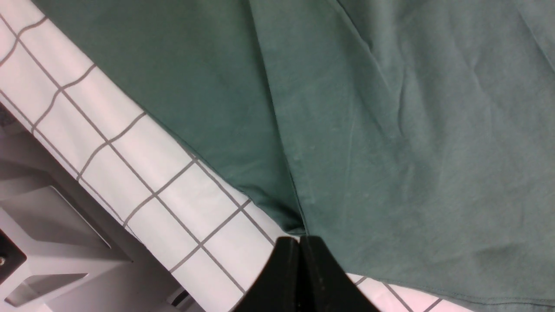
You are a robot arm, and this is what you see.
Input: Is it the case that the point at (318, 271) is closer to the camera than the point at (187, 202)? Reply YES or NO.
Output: YES.
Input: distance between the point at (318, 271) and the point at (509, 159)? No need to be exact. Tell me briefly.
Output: approx 0.23 metres
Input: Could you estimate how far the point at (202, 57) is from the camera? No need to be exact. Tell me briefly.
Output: 0.27 metres, roughly.
